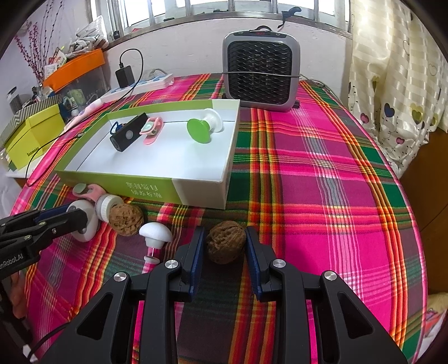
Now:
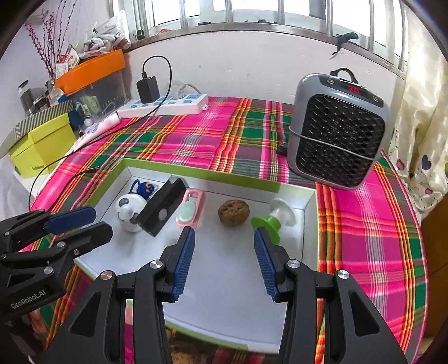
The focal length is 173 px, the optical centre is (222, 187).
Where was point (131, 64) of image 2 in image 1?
[109, 61]
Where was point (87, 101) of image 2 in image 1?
[74, 94]
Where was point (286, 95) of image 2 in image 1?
hidden
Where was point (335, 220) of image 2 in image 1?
[266, 125]
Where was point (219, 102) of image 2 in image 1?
[182, 79]
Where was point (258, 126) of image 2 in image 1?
[211, 87]
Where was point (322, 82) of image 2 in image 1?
[235, 35]
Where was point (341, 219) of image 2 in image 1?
[273, 124]
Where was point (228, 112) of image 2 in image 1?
[189, 83]
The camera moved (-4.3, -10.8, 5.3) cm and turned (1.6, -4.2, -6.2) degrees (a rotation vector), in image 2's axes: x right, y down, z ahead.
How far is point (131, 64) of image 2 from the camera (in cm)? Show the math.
Same point in image 1: (109, 61)
Lens distortion: too large to triangulate
Estimated depth ≈ 42.8 cm
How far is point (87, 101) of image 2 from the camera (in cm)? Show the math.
Same point in image 1: (74, 94)
Lens distortion: too large to triangulate
Estimated depth ≈ 36.1 cm
